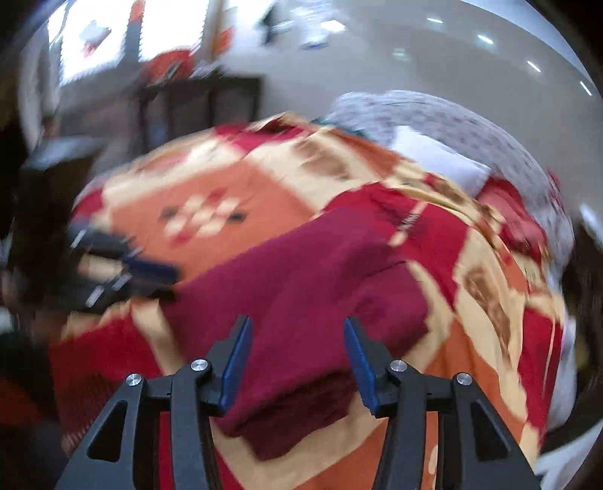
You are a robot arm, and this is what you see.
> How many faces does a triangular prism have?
Five faces
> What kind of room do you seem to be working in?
A bedroom
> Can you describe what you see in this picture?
A folded maroon cloth lies on a bed with a colorful patterned cover, with my two dark gripper fingers with blue tips in front and another gripper blurred at the left.
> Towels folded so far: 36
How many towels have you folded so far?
36 towels
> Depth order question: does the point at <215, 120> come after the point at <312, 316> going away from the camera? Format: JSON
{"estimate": true}
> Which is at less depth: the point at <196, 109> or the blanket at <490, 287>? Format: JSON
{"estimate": "blanket"}
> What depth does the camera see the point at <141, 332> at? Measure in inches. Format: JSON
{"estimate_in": 8.0}
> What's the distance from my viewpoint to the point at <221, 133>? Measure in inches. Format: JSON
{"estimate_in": 24.2}
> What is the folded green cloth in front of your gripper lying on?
The folded cloth is maroon, not green, and it's lying on a patterned bed cover.
